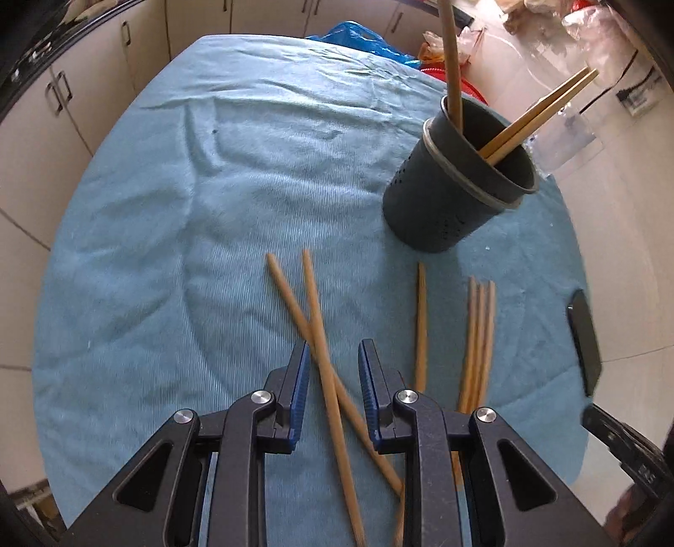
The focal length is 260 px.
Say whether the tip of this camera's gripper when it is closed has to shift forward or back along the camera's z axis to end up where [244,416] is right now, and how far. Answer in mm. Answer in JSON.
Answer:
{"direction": "back", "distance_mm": 66}

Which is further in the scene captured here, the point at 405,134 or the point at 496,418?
the point at 405,134

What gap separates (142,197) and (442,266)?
0.250 metres

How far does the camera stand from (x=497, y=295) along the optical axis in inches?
8.40

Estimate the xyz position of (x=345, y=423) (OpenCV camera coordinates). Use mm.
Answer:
(7, 92, 148)

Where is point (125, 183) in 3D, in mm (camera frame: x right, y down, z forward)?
(-173, -80, 150)

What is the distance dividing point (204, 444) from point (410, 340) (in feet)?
0.495

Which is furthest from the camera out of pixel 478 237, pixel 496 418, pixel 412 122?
pixel 412 122

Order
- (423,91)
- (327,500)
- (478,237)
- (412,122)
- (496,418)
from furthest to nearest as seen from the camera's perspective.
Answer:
(423,91) → (412,122) → (478,237) → (327,500) → (496,418)

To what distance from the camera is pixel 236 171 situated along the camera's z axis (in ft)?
0.587

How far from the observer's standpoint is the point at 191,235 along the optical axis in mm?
156

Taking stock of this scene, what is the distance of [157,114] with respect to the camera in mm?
176

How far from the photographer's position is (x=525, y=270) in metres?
0.237

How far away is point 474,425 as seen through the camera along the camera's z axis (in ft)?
0.208

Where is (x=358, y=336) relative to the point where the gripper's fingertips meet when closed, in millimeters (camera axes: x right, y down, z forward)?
(15, 2, 38)

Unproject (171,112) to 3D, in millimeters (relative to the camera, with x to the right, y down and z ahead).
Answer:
(-164, -168, 180)

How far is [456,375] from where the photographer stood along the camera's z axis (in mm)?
178

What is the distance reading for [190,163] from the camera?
171mm

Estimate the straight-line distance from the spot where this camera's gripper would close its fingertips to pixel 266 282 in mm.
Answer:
64

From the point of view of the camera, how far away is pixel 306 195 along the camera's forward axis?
18.8 cm

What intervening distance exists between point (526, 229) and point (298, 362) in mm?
321

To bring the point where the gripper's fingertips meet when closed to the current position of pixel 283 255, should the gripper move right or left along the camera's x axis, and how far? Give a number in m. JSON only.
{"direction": "left", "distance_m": 0.034}

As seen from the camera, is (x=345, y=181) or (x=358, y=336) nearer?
(x=358, y=336)

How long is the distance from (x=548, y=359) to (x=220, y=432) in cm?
32.2

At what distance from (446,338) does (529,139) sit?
0.429 metres

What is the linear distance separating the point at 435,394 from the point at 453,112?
0.609 ft

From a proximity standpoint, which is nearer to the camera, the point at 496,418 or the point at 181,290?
the point at 496,418
